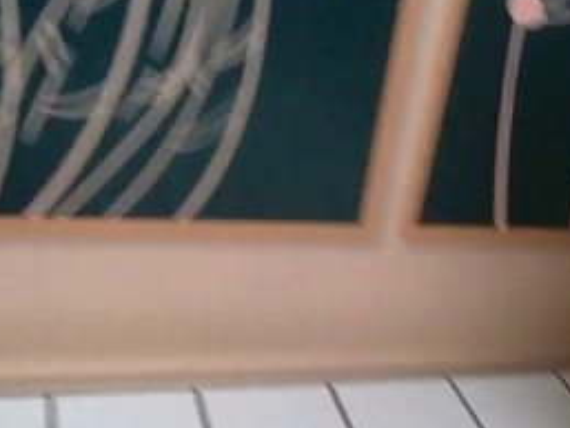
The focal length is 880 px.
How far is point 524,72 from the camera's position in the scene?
0.626 metres

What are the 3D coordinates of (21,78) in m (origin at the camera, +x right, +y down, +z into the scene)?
(-0.156, -0.079, 0.550)

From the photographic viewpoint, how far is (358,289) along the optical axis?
671 mm

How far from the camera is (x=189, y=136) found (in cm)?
58.9

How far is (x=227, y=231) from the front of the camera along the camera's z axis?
62.5cm

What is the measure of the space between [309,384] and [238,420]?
7.2 centimetres

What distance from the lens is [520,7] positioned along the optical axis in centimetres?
60.4

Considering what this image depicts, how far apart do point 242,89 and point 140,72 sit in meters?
0.065

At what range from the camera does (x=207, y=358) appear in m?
0.659

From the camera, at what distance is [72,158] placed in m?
0.577

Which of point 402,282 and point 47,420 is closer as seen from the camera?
point 47,420

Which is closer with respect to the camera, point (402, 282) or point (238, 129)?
point (238, 129)

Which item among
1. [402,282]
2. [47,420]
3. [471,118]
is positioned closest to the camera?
[47,420]

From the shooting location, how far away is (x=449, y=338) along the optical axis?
0.712 m

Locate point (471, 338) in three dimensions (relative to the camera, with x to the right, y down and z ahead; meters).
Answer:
(0.155, 0.103, 0.717)

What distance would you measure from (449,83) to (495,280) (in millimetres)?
175

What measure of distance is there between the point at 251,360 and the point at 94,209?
0.166m

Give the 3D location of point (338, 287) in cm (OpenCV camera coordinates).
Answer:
(4.1, 5.6, 66.6)

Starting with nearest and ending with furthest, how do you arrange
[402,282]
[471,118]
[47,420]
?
[47,420] < [471,118] < [402,282]

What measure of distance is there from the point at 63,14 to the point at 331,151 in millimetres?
193

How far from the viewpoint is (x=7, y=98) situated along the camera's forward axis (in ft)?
1.812

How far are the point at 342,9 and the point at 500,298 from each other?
0.275m

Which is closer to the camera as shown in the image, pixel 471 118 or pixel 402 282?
pixel 471 118
